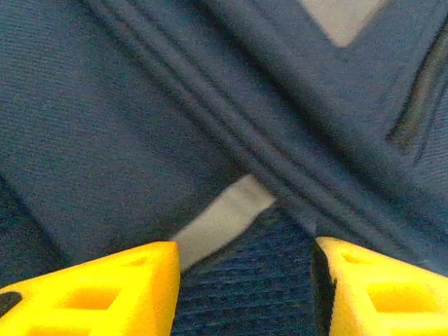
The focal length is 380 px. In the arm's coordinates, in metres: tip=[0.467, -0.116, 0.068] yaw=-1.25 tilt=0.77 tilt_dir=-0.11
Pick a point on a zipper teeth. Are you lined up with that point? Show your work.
Zipper teeth: pixel (442, 58)
Going straight down, the gripper lands at: (233, 258)
Error right in the picture ≈ 0.075 m
Error up in the picture ≈ 0.061 m
Picture right, in the arm's axes = (cos(yaw), sin(yaw)) = (cos(-1.25), sin(-1.25)) = (0.315, -0.949)
Picture up, in the arm's axes = (-sin(yaw), cos(yaw)) = (0.949, 0.315)
Move = error right * picture right + error up * picture up = 0.075 * (0.315, -0.949) + 0.061 * (0.949, 0.315) = (0.082, -0.052) m
Goal = tip + move = (0.467, -0.116) + (0.082, -0.052) = (0.549, -0.168) m
Distance to move = sqrt(0.082^2 + (-0.052)^2) = 0.097 m
Lined up (within 0.02 m)? 0.097 >= 0.02, so no
